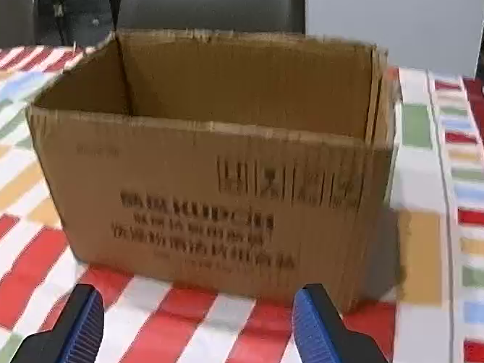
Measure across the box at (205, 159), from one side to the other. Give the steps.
Actual span: about 20.1 cm
Edge pixels: (191, 284), (221, 33)
Apparent span = sqrt((221 - 191)^2 + (284 - 33)^2) = 253 px
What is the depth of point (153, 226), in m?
0.299
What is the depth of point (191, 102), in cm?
39.8
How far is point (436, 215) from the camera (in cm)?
36.7
